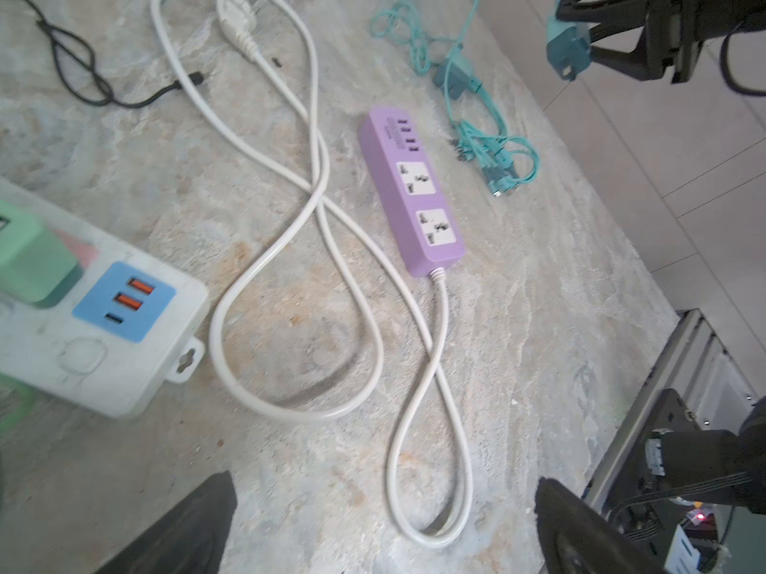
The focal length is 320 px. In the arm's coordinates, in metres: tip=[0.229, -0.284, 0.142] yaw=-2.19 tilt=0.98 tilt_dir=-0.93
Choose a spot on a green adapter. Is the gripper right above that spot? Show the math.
Green adapter: pixel (4, 248)
Where the gripper would land: (291, 479)
Offset right in the picture ≈ -0.134 m
Offset up in the picture ≈ 0.079 m
Picture right, in the arm's axes = (cos(yaw), sin(yaw)) = (cos(-2.19), sin(-2.19)) = (-0.580, -0.814)
Picture up, in the arm's axes = (-sin(yaw), cos(yaw)) = (0.814, -0.580)
Move = offset right × picture right + offset up × picture up = -0.134 × (-0.580, -0.814) + 0.079 × (0.814, -0.580) = (0.142, 0.063) m
Goal = tip + move = (0.229, -0.284) + (0.142, 0.063) = (0.371, -0.221) m
Distance to move = √(0.142² + 0.063²) = 0.155 m
Lined up (within 0.02 m)? 0.155 ≥ 0.02, so no
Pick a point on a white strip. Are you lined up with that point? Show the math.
White strip: pixel (89, 347)
Where the gripper would land: (291, 479)
Offset right in the picture ≈ -0.112 m
Offset up in the picture ≈ 0.058 m
Picture right, in the arm's axes = (cos(yaw), sin(yaw)) = (cos(-2.19), sin(-2.19)) = (-0.580, -0.814)
Picture up, in the arm's axes = (-sin(yaw), cos(yaw)) = (0.814, -0.580)
Move = offset right × picture right + offset up × picture up = -0.112 × (-0.580, -0.814) + 0.058 × (0.814, -0.580) = (0.112, 0.058) m
Goal = tip + move = (0.229, -0.284) + (0.112, 0.058) = (0.341, -0.226) m
Distance to move = √(0.112² + 0.058²) = 0.126 m
Lined up (within 0.02 m)? 0.126 ≥ 0.02, so no
